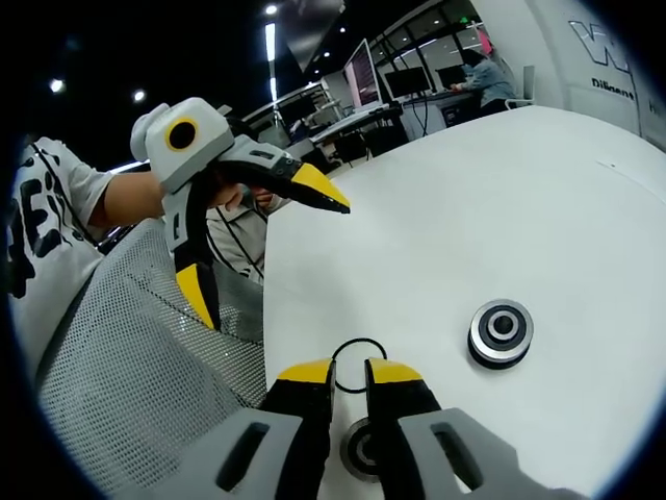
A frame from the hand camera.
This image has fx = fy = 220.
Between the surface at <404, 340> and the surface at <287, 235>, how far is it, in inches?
~11.0 inches.

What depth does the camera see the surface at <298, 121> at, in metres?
~2.774 metres.

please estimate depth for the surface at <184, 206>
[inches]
~5.6 inches.

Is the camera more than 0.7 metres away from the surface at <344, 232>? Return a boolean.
False

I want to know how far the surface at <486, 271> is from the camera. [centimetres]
~15.1 centimetres.

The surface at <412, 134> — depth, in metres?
~1.772 metres.

